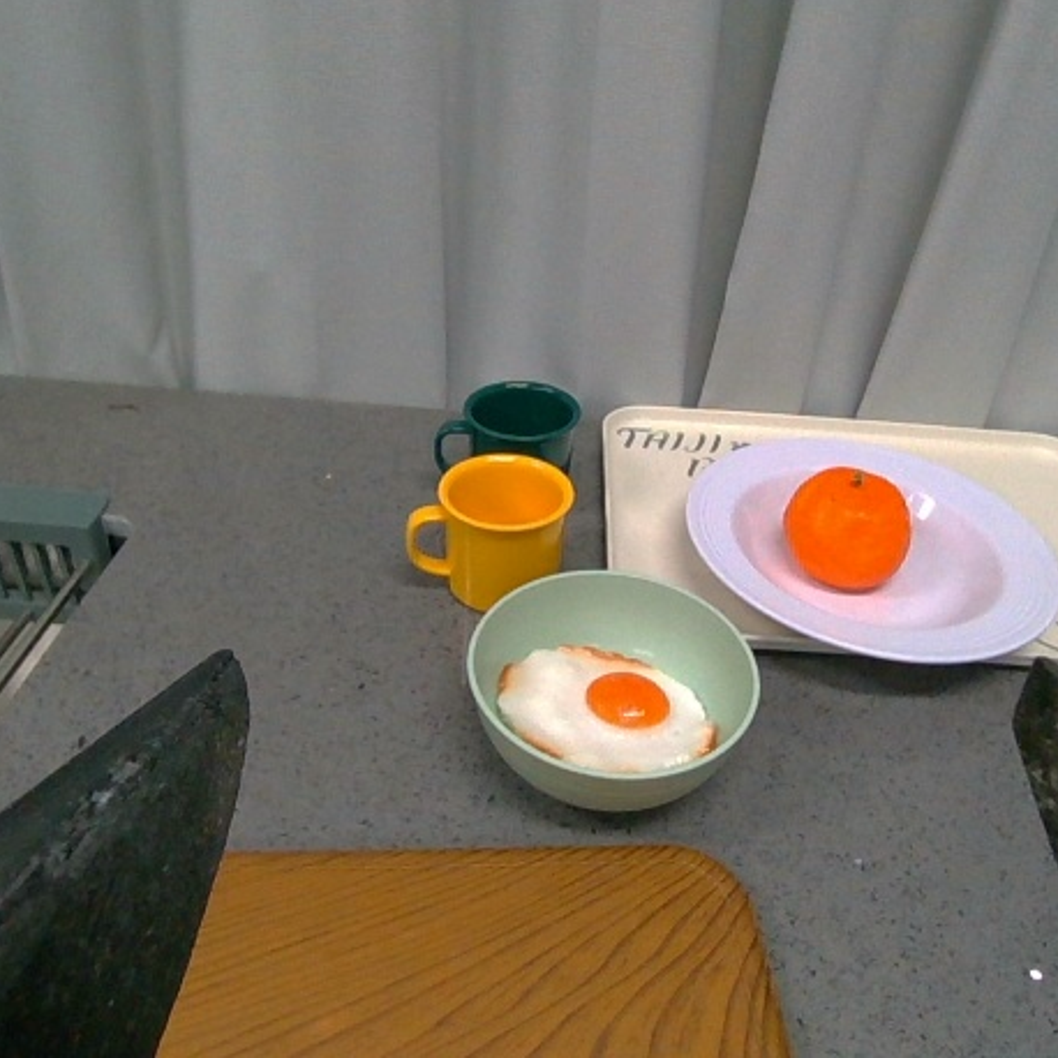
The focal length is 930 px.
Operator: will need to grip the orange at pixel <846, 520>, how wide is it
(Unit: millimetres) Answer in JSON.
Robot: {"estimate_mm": 73}
